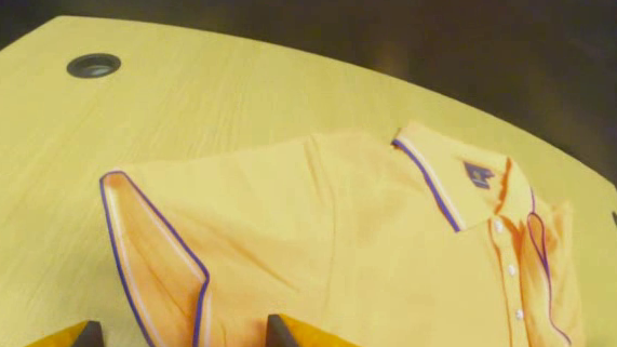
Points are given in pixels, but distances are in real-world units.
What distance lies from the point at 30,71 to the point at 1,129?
0.356ft

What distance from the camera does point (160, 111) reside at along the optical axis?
0.864ft

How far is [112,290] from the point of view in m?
0.15

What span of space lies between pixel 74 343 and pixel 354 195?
0.21 meters

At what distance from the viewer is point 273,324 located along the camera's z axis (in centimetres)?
13.8

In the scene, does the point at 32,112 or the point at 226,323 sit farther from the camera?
the point at 32,112

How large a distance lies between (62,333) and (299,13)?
440 millimetres

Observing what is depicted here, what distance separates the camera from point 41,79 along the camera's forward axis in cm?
25.2

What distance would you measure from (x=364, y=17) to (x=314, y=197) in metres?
0.30

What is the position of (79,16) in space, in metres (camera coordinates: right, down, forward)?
(-0.310, -0.272, 0.374)

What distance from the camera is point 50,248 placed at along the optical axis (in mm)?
150

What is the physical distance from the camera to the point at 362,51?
441mm

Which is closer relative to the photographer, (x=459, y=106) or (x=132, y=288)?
(x=132, y=288)

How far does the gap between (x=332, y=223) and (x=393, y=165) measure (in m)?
0.10

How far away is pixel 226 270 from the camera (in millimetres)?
179

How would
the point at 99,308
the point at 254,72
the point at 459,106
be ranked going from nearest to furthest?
the point at 99,308 → the point at 254,72 → the point at 459,106

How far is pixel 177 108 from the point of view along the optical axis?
0.27 metres

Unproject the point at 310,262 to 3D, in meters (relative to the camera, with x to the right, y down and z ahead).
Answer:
(0.004, 0.060, 0.204)

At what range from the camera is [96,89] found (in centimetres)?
26.3

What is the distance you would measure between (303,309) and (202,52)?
32.4 centimetres

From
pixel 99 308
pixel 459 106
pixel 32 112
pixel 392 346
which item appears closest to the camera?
pixel 99 308

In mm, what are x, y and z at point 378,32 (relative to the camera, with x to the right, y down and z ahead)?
(106, -203, 419)

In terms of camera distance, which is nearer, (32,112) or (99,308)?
(99,308)
